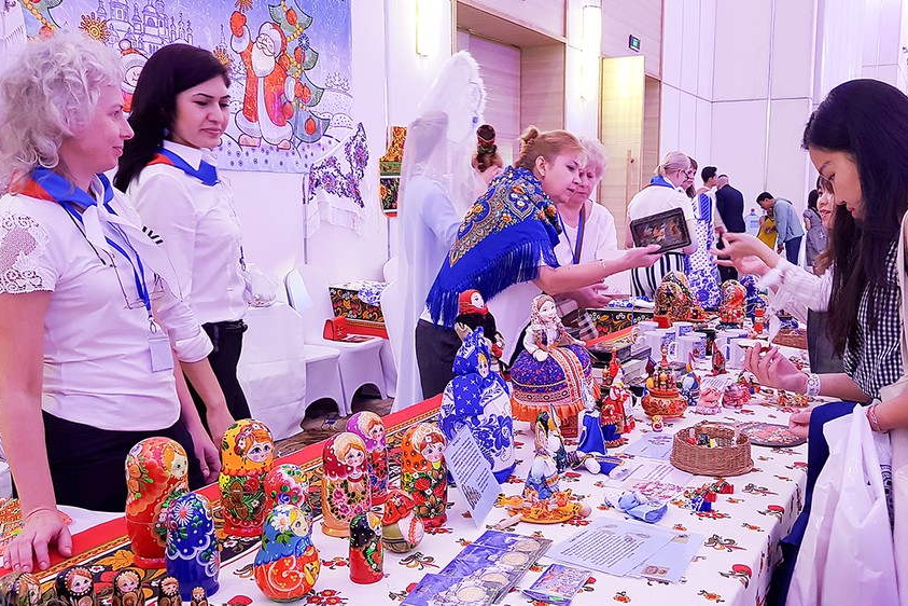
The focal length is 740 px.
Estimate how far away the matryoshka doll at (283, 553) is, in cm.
102.4
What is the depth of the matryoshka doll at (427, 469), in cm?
125.5
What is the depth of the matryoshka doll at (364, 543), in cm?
107.6
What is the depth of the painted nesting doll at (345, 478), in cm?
118.2
